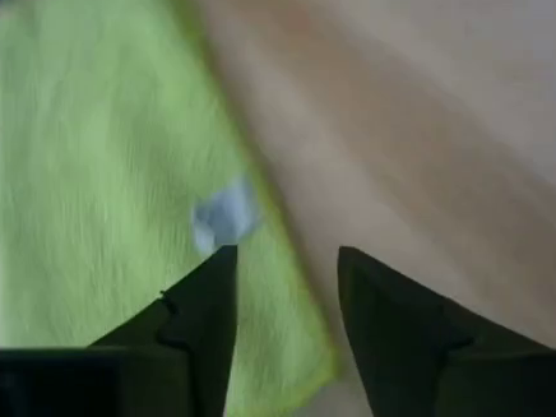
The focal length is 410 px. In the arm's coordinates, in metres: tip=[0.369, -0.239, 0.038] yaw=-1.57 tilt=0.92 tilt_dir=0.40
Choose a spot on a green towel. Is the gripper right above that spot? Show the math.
Green towel: pixel (121, 148)
Where the gripper would land: (329, 290)
Error right in the picture ~ -0.099 m
Error up in the picture ~ 0.081 m
Picture right, in the arm's axes = (cos(yaw), sin(yaw)) = (cos(-1.57), sin(-1.57)) = (0.001, -1.000)
Picture up, in the arm's axes = (-sin(yaw), cos(yaw)) = (1.000, 0.001)
Move = error right * picture right + error up * picture up = -0.099 * (0.001, -1.000) + 0.081 * (1.000, 0.001) = (0.081, 0.099) m
Target = tip + move = (0.369, -0.239) + (0.081, 0.099) = (0.450, -0.140) m
Length of the move = sqrt(0.081**2 + 0.099**2) = 0.128 m
Lined up (within 0.02 m)? 0.128 >= 0.02, so no
